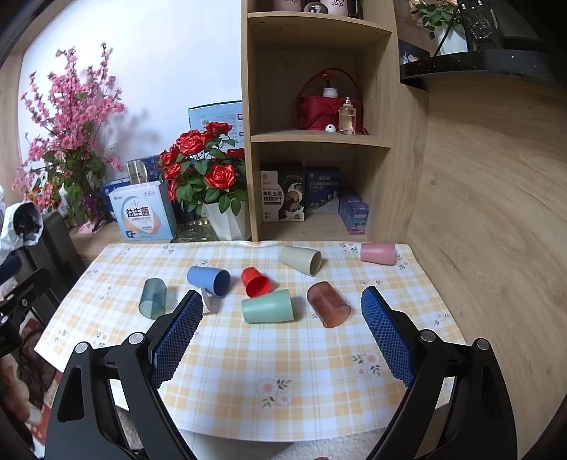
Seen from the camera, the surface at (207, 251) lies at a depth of 71.0 cm.
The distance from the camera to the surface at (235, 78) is 75.2 cm.
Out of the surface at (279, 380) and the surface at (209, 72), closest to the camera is the surface at (279, 380).
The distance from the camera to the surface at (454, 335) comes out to 37.4 cm.
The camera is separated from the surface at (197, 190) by 58.2 cm.
